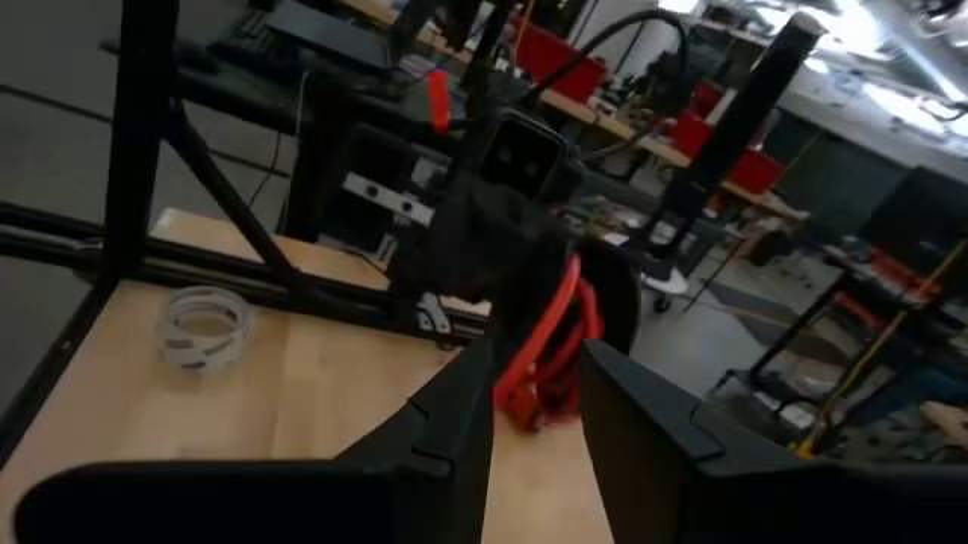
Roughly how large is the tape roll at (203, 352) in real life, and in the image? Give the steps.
Real span ≈ 10.4 cm
Opposite edges: (190, 370), (217, 289)
Apparent span = √((217 − 190)² + (370 − 289)²) = 85 px
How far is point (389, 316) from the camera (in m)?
0.757
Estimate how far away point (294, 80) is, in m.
0.995
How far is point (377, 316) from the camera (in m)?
0.742
